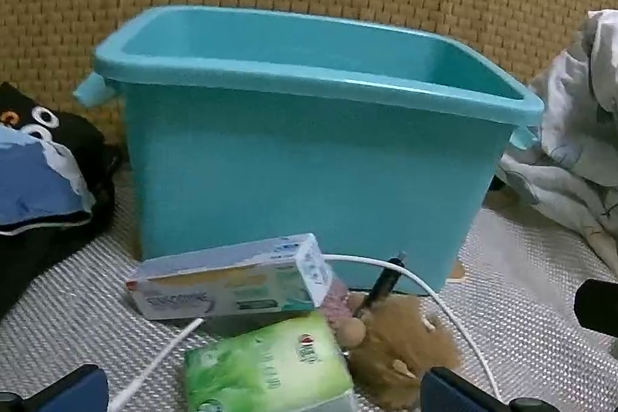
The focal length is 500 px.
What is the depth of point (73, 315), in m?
0.293
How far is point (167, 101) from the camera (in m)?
0.246
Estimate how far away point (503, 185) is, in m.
0.479
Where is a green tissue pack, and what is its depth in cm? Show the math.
Pixel: (264, 385)
Edge pixels: (188, 408), (344, 360)
Size in the image = √((344 - 188)² + (408 - 360)²) = 163 px
Real size ≈ 7.4 cm
Depth = focal length · real size / size in the image = 500 · 7.4 / 163 = 22.7 cm
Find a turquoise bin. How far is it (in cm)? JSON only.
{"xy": [268, 123], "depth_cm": 25.6}
